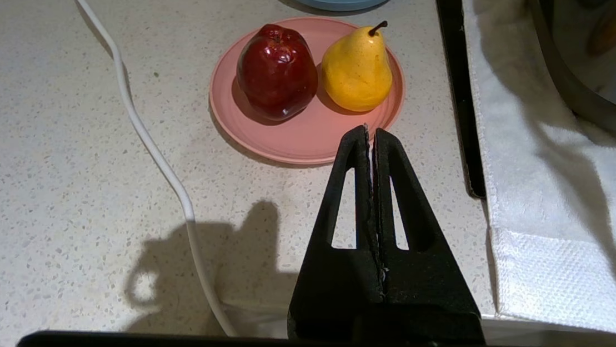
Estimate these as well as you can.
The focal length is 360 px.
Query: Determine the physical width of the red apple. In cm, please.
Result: 6.9
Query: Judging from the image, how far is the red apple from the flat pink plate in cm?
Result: 7.2
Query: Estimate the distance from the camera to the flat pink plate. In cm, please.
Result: 33.5
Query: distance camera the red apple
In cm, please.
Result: 28.7
